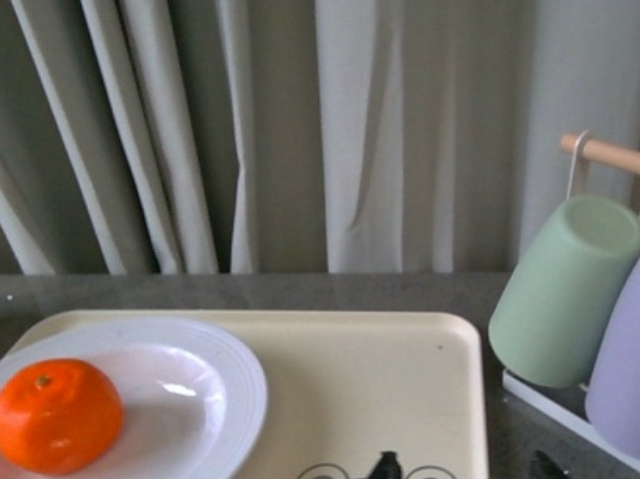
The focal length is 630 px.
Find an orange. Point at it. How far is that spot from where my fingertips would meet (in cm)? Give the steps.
Where the fingertips would meet: at (462, 469), depth ≈ 10.0 cm
Orange: at (57, 415), depth ≈ 37.8 cm
Forward = object depth - fingertip depth = 37.8 - 10.0 = 27.8 cm
Right of the fingertips ≈ -22.6 cm
Down from the fingertips ≈ 3.0 cm
Straight-line distance = √(forward² + right² + down²) = √(27.8² + (-22.6)² + 3.0²) = 36.0 cm
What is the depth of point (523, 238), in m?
0.583
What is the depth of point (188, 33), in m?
0.482
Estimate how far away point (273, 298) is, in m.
0.575
